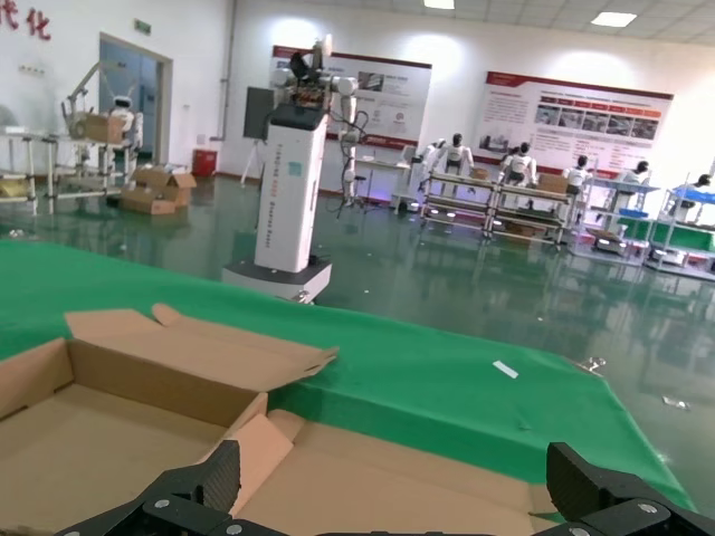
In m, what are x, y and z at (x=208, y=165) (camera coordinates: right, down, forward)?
(-2.352, -1.628, 6.776)

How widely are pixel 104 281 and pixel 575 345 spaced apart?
115.22 inches

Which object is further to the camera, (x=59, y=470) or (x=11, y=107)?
(x=11, y=107)

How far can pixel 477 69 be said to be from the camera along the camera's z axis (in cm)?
611.2

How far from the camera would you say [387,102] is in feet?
20.814

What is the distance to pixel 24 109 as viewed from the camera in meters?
4.525

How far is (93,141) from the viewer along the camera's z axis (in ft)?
15.130

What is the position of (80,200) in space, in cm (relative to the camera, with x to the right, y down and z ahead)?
(-303.1, -76.3, 471.1)

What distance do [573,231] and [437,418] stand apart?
607.8 centimetres

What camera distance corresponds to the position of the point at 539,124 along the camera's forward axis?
6111mm

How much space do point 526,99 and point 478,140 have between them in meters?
0.822

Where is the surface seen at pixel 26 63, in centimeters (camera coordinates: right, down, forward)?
(-343.4, -213.8, 445.6)

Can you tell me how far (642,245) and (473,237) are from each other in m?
2.186

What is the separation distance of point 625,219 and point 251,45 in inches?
230.96

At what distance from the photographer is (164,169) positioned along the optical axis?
4987 mm

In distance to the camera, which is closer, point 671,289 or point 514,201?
point 671,289

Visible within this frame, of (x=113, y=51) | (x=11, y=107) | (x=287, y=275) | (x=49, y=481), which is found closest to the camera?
(x=49, y=481)

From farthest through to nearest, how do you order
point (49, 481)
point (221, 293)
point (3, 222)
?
point (3, 222)
point (221, 293)
point (49, 481)

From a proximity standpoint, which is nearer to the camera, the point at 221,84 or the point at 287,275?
the point at 287,275

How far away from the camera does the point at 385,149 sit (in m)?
6.516

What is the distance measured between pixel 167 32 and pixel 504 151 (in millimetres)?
4893

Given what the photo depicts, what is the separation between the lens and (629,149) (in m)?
5.971

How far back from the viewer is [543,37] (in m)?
5.894
